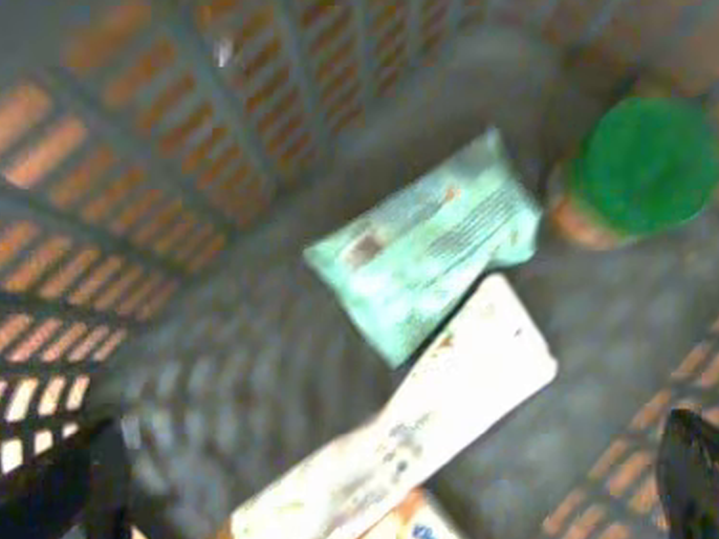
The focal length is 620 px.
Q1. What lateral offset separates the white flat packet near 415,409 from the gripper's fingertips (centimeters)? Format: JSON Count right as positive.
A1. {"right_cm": 1.0}

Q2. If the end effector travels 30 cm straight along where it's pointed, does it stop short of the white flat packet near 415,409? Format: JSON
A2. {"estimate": false}

